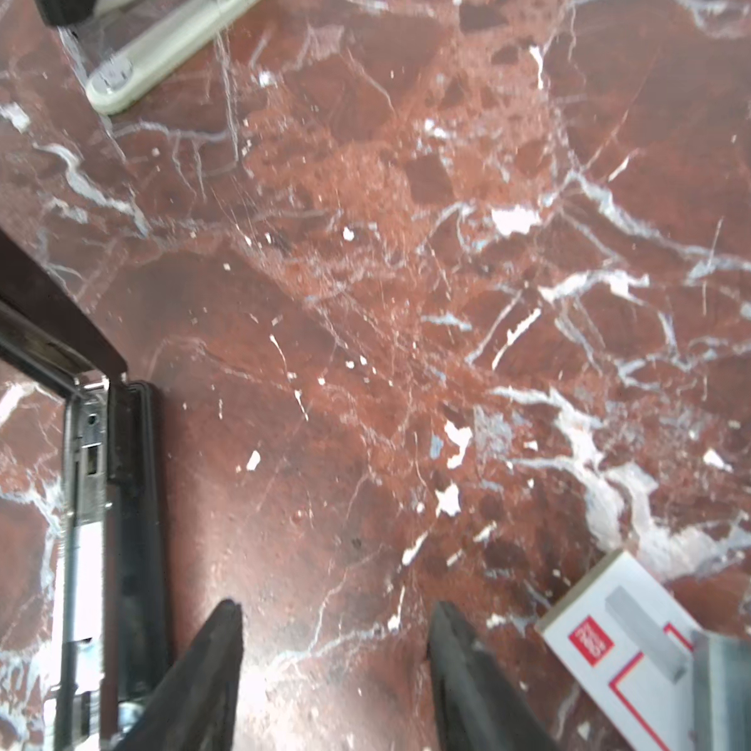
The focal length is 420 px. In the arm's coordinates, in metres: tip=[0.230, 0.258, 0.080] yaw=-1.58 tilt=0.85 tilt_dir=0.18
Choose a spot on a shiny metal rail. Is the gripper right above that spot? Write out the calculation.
Shiny metal rail: at (87, 552)
Going straight down, the gripper lands at: (367, 591)
Gap right in the image ≈ -0.096 m
Gap up in the image ≈ 0.014 m
Image right, in the arm's axes = (cos(yaw), sin(yaw)) = (cos(-1.58), sin(-1.58)) = (-0.009, -1.000)
Image up, in the arm's axes = (-sin(yaw), cos(yaw)) = (1.000, -0.009)
Move = gap right · image right + gap up · image up = -0.096 · (-0.009, -1.000) + 0.014 · (1.000, -0.009) = (0.015, 0.096) m
Goal = tip + move = (0.230, 0.258) + (0.015, 0.096) = (0.245, 0.354) m
Distance to move = √(0.015² + 0.096²) = 0.097 m
Lined up (within 0.02 m)? 0.097 ≥ 0.02, so no
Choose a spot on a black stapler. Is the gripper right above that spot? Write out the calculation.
Black stapler: at (135, 520)
Going straight down, the gripper lands at: (367, 591)
Gap right in the image ≈ -0.089 m
Gap up in the image ≈ 0.025 m
Image right, in the arm's axes = (cos(yaw), sin(yaw)) = (cos(-1.58), sin(-1.58)) = (-0.009, -1.000)
Image up, in the arm's axes = (-sin(yaw), cos(yaw)) = (1.000, -0.009)
Move = gap right · image right + gap up · image up = -0.089 · (-0.009, -1.000) + 0.025 · (1.000, -0.009) = (0.026, 0.089) m
Goal = tip + move = (0.230, 0.258) + (0.026, 0.089) = (0.256, 0.347) m
Distance to move = √(0.026² + 0.089²) = 0.093 m
Lined up (within 0.02 m)? 0.093 ≥ 0.02, so no
